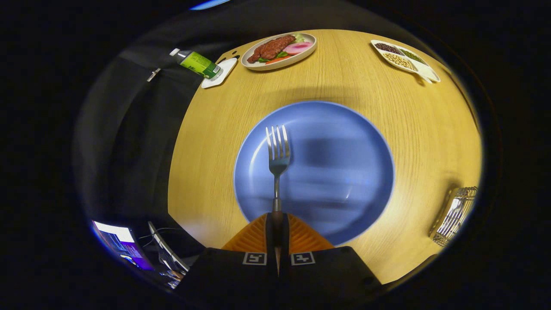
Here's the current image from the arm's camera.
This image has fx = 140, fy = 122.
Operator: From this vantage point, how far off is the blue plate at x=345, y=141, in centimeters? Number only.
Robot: 16.1
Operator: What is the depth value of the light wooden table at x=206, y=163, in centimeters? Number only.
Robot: 27.8
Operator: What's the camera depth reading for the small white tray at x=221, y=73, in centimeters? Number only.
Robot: 33.9
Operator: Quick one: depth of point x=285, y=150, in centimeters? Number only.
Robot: 18.2
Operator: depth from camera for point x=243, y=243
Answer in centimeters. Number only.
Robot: 8.2
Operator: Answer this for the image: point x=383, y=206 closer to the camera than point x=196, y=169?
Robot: Yes.
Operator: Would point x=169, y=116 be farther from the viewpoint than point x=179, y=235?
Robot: No.
